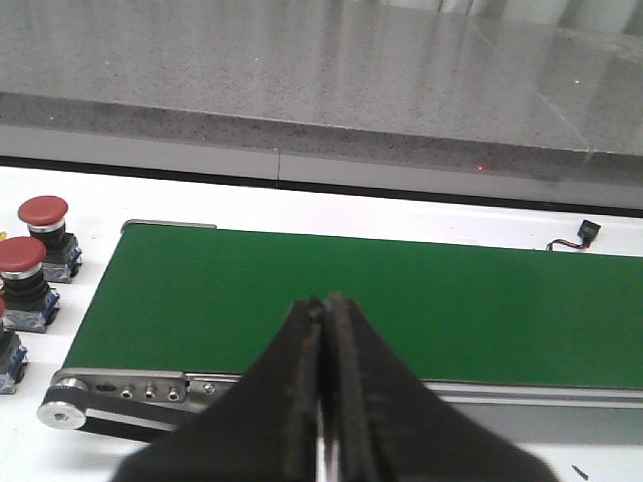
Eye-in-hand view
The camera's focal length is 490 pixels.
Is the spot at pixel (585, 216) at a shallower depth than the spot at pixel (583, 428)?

Nope

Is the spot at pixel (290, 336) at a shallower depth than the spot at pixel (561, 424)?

Yep

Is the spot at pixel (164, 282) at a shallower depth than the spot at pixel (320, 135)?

Yep

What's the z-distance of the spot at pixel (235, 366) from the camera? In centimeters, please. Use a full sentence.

The estimated depth of the spot at pixel (235, 366) from the camera is 32.5 cm.

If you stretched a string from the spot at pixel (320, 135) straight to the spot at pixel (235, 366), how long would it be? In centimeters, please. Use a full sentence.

Measured in 3D, the distance from the spot at pixel (320, 135) to the spot at pixel (235, 366) is 32.2 cm.

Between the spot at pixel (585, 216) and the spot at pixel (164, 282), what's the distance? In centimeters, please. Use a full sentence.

Between the spot at pixel (585, 216) and the spot at pixel (164, 282), the distance is 55.0 cm.

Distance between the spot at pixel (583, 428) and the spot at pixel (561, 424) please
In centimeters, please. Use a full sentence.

The straight-line distance between the spot at pixel (583, 428) and the spot at pixel (561, 424) is 1.8 cm.

